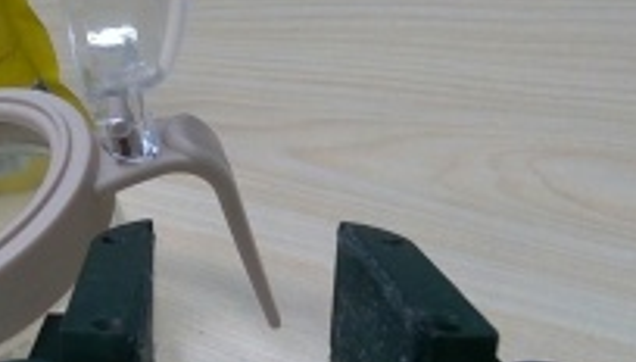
Need depth of the surface at (179,260) from the camera. Reply in plain English.
Answer: The surface at (179,260) has a depth from the camera of 24.1 cm.
The surface at (360,57): less than 20 cm from camera? True or false?
Answer: false
I want to know how far the surface at (269,357) is from the camera. Reply in plain English.
Answer: The surface at (269,357) has a depth from the camera of 20.5 cm.
Range to the surface at (4,85)? Reply in plain English.
Answer: In camera coordinates, the surface at (4,85) has a depth of 26.1 cm.
